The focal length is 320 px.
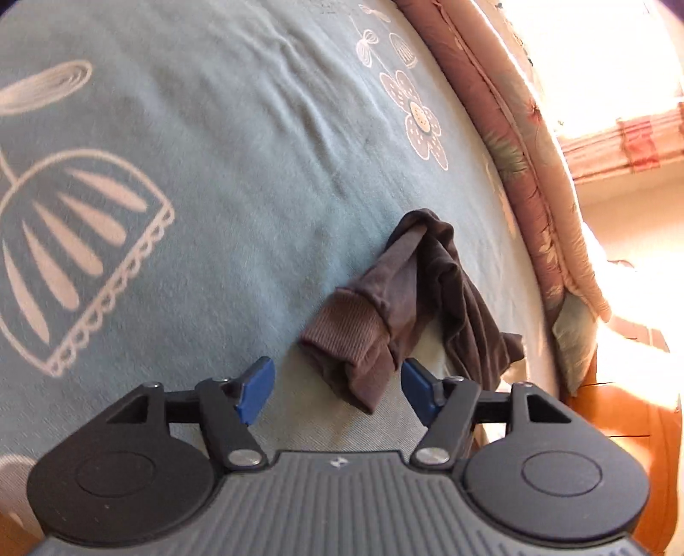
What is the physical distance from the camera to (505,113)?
70.8cm

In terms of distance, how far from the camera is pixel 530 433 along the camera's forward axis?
2.41 inches

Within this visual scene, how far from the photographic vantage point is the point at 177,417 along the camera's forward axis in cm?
8.5

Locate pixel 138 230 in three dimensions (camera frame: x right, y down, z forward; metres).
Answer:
(-0.089, -0.026, 0.119)

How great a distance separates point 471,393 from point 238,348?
0.107 meters

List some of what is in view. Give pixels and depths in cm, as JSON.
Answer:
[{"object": "cuff", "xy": [346, 346], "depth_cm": 18.1}]

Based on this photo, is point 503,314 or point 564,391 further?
point 564,391

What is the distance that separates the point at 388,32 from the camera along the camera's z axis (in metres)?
0.426

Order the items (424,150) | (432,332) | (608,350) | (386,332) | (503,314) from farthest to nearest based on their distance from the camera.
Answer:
(608,350) → (503,314) → (424,150) → (432,332) → (386,332)

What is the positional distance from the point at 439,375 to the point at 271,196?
0.220m

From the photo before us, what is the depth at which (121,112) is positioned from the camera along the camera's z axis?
113mm

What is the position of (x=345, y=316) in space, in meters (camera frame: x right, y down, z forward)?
(0.003, 0.016, 0.190)

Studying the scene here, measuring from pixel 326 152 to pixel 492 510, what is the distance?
0.235 meters

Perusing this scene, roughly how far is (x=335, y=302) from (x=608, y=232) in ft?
8.559

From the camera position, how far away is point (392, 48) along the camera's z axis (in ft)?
1.350

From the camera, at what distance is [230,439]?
0.218 feet

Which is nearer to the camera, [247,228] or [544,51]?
[247,228]

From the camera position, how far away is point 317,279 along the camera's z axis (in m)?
0.194
